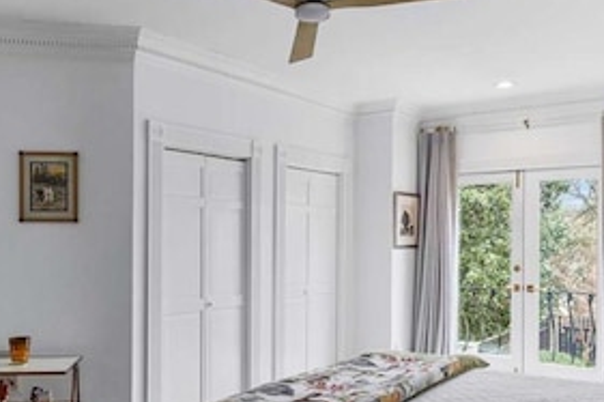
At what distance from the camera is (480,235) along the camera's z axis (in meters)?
5.70

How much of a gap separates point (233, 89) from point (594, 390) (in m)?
2.88

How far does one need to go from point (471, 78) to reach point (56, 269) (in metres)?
3.02

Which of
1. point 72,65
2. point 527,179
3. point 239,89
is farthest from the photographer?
point 527,179

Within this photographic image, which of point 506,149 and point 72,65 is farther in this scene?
point 506,149

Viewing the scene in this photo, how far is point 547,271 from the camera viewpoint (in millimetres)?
5428

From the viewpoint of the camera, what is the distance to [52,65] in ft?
12.0

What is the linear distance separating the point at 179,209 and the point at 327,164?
1.60 metres

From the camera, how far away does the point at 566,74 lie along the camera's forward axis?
4.62 m

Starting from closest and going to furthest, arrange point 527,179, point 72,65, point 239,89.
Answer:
point 72,65
point 239,89
point 527,179

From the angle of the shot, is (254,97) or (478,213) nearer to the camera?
(254,97)

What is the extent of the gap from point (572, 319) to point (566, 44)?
2.35 metres

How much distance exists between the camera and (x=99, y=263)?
3655 millimetres

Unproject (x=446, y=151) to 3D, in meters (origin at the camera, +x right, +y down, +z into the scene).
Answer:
(1.21, -0.41, 5.70)

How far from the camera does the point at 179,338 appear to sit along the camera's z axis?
409 centimetres

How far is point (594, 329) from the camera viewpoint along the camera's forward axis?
5201mm

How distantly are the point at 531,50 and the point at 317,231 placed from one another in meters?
2.06

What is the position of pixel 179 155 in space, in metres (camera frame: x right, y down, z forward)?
(-0.76, -0.27, 4.12)

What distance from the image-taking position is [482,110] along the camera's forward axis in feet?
18.1

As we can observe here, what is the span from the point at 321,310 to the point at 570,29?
2749 mm

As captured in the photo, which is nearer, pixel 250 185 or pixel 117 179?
pixel 117 179

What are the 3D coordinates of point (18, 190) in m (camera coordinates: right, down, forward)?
(-1.54, -0.05, 3.60)

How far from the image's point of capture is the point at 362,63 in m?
4.36
